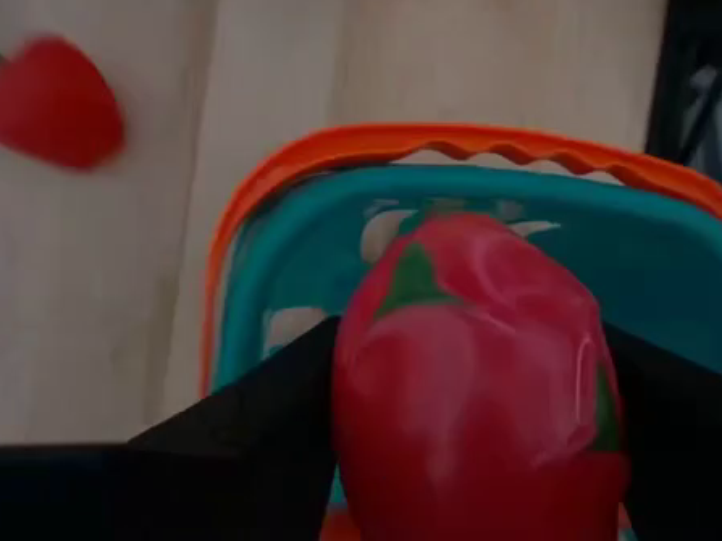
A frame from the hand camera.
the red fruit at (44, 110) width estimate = 38 millimetres.
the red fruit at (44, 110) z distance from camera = 162 millimetres.
